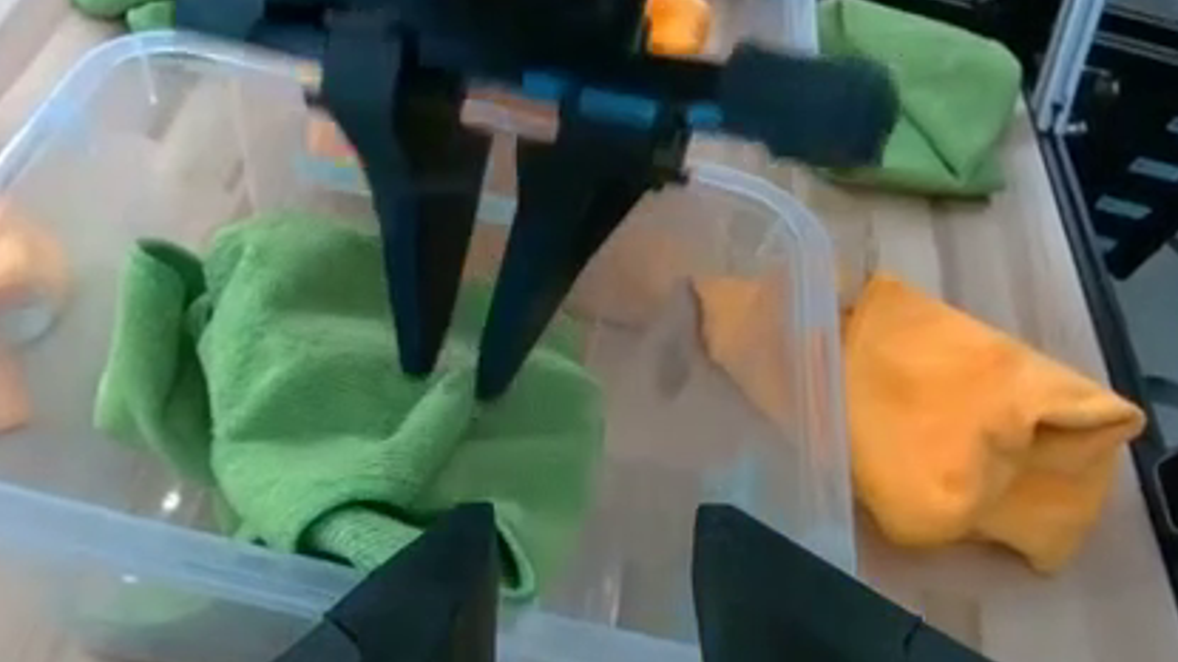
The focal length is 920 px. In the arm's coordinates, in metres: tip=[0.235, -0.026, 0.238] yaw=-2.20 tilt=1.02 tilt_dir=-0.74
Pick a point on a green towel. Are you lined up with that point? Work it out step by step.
Green towel: pixel (353, 413)
Spot straight below the gripper: below the picture
Gap right in the picture ≈ -0.040 m
Gap up in the picture ≈ 0.111 m
Picture right, in the arm's axes = (cos(yaw), sin(yaw)) = (cos(-2.20), sin(-2.20)) = (-0.589, -0.808)
Picture up, in the arm's axes = (-sin(yaw), cos(yaw)) = (0.808, -0.589)
Move = gap right × picture right + gap up × picture up = -0.040 × (-0.589, -0.808) + 0.111 × (0.808, -0.589) = (0.113, -0.033) m
Target = tip + move = (0.235, -0.026) + (0.113, -0.033) = (0.348, -0.059) m
Distance to move = √(0.113² + (-0.033)²) = 0.118 m
Lined up (within 0.02 m)? 0.118 ≥ 0.02, so no
